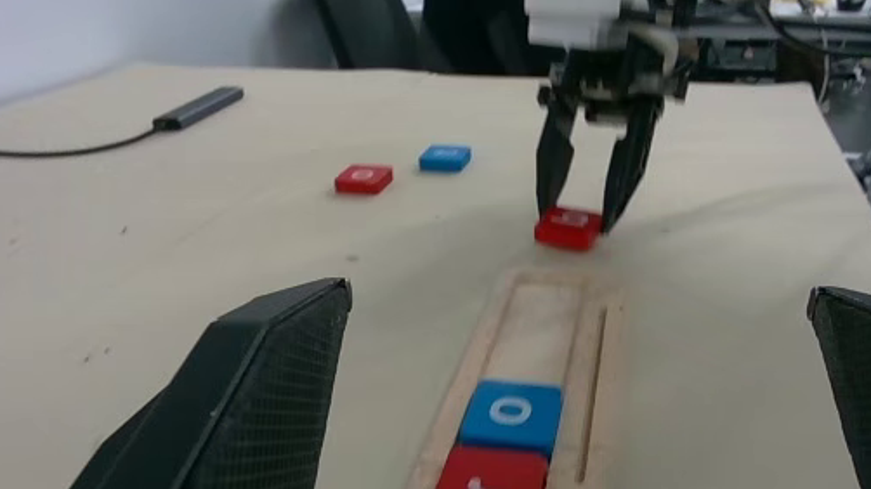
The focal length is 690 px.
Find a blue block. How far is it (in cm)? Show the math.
Location: (441, 158)
Endpoints: (419, 158), (469, 161)
Apparent size = sqrt((469 - 419)^2 + (161 - 158)^2) = 50 px
True size ≈ 3.8 cm
Distance from the camera = focal length * true size / apparent size = 690 * 3.8 / 50 = 52.4 cm
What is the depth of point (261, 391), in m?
0.070
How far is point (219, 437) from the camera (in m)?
0.062
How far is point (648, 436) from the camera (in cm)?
25.8
